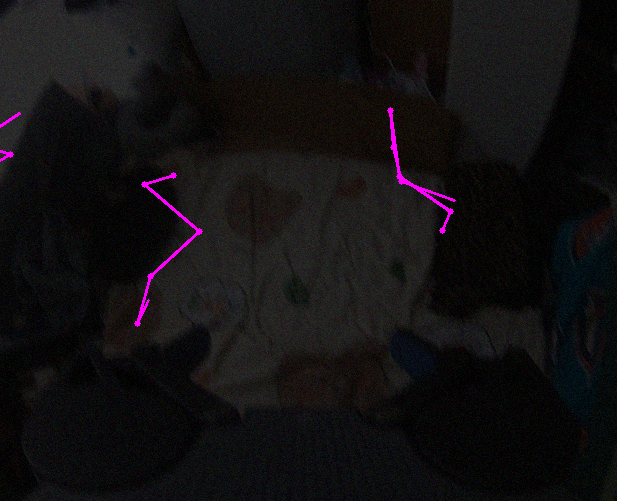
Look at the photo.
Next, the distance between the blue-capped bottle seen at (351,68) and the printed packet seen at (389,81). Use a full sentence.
The real-world distance between the blue-capped bottle seen at (351,68) and the printed packet seen at (389,81) is approximately 5.0 in.
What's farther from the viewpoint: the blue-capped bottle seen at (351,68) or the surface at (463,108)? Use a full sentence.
Comparing the surface at (463,108) and the blue-capped bottle seen at (351,68), the more distant object is the blue-capped bottle seen at (351,68).
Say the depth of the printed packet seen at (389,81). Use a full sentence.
The z-distance from the camera to the printed packet seen at (389,81) is 22.9 in.
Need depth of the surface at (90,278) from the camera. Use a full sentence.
The camera sees the surface at (90,278) at a depth of 25.7 in.
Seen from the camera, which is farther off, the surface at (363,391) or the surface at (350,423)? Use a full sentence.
Measured from the camera, the farther of the surface at (363,391) and the surface at (350,423) is the surface at (363,391).
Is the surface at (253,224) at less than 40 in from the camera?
yes
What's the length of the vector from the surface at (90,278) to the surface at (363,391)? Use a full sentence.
A string stretched from the surface at (90,278) to the surface at (363,391) would measure 30.0 in.
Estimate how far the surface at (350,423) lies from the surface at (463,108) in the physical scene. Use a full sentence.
Going straight from the surface at (463,108) to the surface at (350,423) covers 25.9 in.
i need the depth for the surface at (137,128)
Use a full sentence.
The z-distance from the camera to the surface at (137,128) is 29.4 in.
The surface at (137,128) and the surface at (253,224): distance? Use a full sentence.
The vector from the surface at (137,128) to the surface at (253,224) has a length of 21.5 in.
